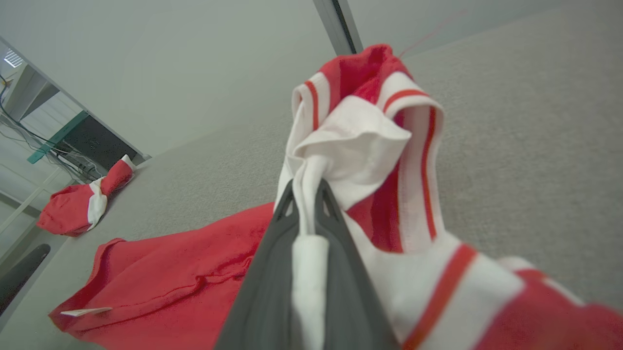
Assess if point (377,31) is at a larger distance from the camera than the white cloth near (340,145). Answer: yep
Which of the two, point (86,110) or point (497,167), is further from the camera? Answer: point (86,110)
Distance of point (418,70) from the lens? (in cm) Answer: about 26.8 centimeters
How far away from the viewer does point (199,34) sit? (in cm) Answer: about 60.5 centimeters
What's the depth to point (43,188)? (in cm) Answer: about 192.2 centimeters
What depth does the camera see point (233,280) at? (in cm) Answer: about 16.7 centimeters
